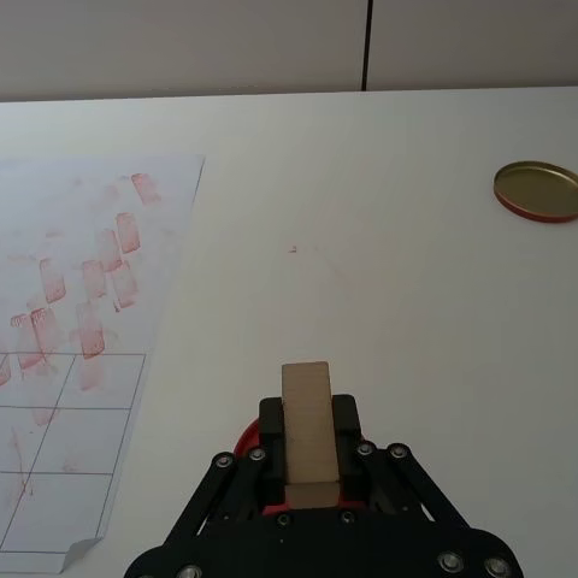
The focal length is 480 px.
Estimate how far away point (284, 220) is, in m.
0.326
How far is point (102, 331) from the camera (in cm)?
27.6
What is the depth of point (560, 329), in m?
0.266
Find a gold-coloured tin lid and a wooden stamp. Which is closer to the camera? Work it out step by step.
Gold-coloured tin lid: at (543, 192), depth ≈ 33.3 cm
Wooden stamp: at (307, 403), depth ≈ 16.4 cm
Depths: 16.4 < 33.3
Answer: wooden stamp
